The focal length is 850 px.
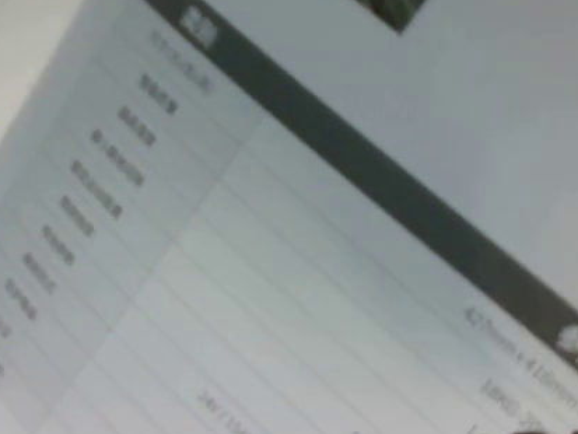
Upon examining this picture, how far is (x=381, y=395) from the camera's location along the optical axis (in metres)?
0.17

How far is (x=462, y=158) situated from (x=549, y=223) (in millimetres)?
21

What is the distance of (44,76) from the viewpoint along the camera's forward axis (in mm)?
208

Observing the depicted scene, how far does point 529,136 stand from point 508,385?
48 mm

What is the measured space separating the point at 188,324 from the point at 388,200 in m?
0.05

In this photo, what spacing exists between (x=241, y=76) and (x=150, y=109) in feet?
0.08

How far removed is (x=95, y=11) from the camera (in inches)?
8.03

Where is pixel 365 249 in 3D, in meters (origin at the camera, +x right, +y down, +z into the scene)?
(0.016, 0.007, 0.177)

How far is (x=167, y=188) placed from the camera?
19.4cm

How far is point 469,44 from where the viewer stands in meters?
0.17

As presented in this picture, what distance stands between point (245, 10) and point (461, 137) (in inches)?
2.21

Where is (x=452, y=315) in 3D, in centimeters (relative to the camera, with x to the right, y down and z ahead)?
(3.2, 2.0, 17.0)

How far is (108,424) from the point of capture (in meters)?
0.20

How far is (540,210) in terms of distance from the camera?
0.17 m

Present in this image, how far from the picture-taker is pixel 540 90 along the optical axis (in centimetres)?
16.8

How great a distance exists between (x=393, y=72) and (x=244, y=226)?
4.5cm

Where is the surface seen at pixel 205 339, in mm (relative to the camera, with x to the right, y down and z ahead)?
(-19, 27, 188)

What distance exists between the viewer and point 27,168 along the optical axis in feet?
0.68
